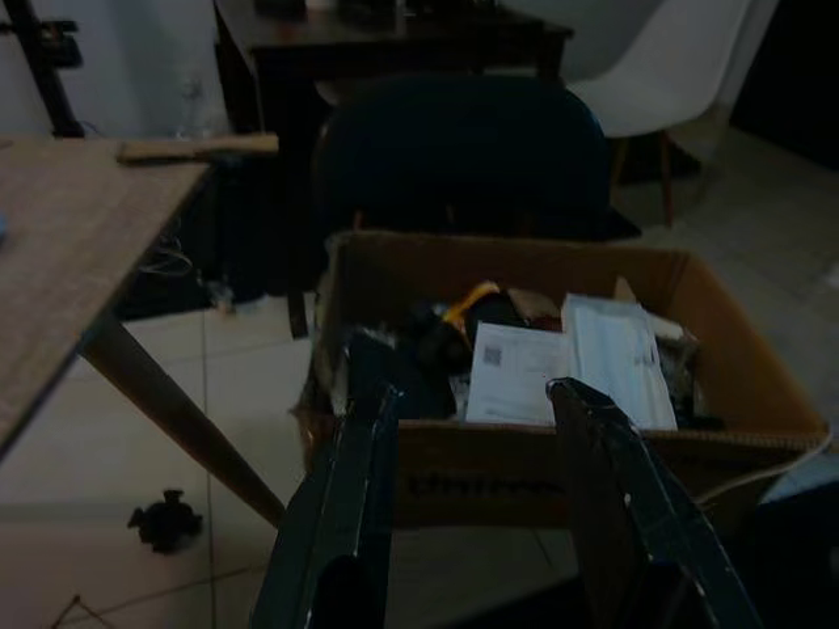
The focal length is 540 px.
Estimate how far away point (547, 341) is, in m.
0.562
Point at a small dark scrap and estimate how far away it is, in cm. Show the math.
Position in the image: (167, 520)
Opposite edges: (152, 504), (179, 541)
Size in the image = √((179 − 152)² + (541 − 504)²) = 46 px
Physical size ≈ 7.8 cm
Depth = focal length × physical size / size in the image = 540 × 7.8 / 46 = 91.6 cm
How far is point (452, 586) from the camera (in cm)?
86.9
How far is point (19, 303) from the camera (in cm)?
33.2
